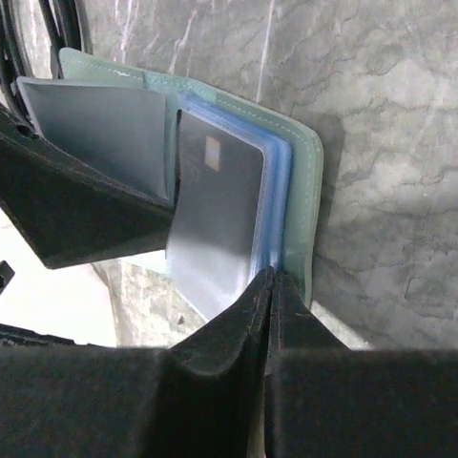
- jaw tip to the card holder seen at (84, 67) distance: 154mm
